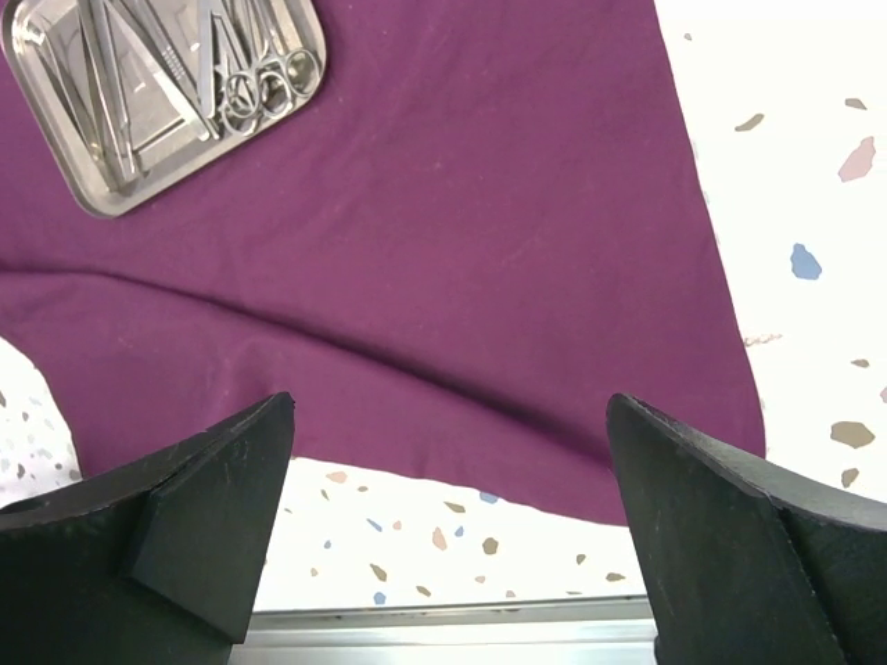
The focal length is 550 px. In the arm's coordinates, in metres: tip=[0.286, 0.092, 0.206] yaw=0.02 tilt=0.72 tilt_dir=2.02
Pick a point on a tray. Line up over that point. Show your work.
Tray: pixel (143, 89)
Spot straight below the gripper: (562, 300)
Error right in the picture ≈ -0.297 m
Error up in the picture ≈ 0.136 m
Picture right, in the arm's axes = (cos(yaw), sin(yaw)) = (cos(0.02), sin(0.02)) = (1.000, 0.020)
Picture up, in the arm's axes = (-sin(yaw), cos(yaw)) = (-0.020, 1.000)
Move = error right * picture right + error up * picture up = -0.297 * (1.000, 0.020) + 0.136 * (-0.020, 1.000) = (-0.300, 0.130) m
Target = tip + move = (0.286, 0.092) + (-0.300, 0.130) = (-0.014, 0.222) m
Length of the move = sqrt((-0.300)^2 + 0.130^2) = 0.327 m
Lined up before the move (within 0.02 m)? 0.327 >= 0.02, so no
